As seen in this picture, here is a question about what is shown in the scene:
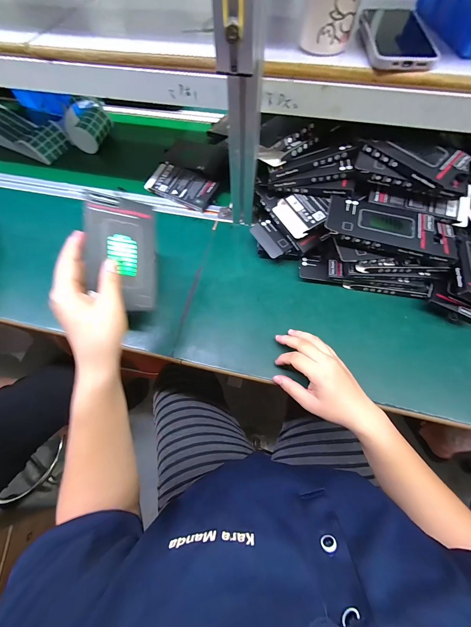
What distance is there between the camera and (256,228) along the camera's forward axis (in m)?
0.45

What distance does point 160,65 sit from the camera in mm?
336

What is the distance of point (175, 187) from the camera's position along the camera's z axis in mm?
526

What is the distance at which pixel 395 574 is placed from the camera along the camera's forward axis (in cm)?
18.1

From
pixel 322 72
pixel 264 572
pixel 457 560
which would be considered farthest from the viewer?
pixel 322 72

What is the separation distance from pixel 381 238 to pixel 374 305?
0.11 metres

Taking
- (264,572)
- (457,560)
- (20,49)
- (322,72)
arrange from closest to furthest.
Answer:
(264,572) → (457,560) → (322,72) → (20,49)

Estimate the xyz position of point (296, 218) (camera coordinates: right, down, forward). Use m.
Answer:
(0.102, -0.160, 0.413)

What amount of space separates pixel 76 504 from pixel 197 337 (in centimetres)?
24.3

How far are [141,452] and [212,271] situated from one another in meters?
0.90

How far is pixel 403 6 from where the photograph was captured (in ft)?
1.24

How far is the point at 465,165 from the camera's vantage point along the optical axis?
354mm

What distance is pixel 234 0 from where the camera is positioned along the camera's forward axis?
22.1 cm

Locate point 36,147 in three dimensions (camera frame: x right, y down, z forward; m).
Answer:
(-0.465, -0.389, 0.574)

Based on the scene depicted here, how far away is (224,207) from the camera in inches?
20.31

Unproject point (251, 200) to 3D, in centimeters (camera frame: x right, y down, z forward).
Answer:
(3.0, -20.6, 44.9)

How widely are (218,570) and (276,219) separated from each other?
44.5 cm

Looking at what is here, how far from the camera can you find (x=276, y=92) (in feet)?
1.10

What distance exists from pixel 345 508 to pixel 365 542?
30 millimetres

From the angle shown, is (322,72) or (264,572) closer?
(264,572)

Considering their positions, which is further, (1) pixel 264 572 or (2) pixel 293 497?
(2) pixel 293 497

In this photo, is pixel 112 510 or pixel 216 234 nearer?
pixel 112 510

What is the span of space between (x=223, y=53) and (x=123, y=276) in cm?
25.5
